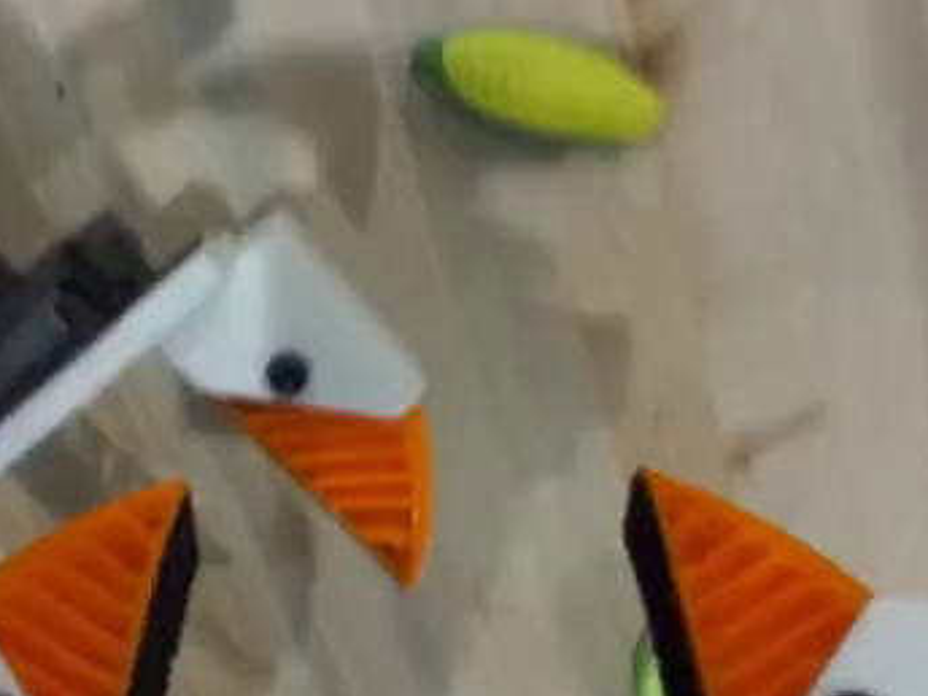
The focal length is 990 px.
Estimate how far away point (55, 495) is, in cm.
42.3
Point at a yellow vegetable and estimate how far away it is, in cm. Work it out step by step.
Position in the image: (543, 84)
Endpoints: (413, 56), (666, 112)
Apparent size = √((666 − 413)² + (112 − 56)²) = 259 px
Physical size ≈ 9.4 cm
Distance from the camera = focal length × physical size / apparent size = 990 × 9.4 / 259 = 35.9 cm
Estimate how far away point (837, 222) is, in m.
0.393
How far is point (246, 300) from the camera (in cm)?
21.8
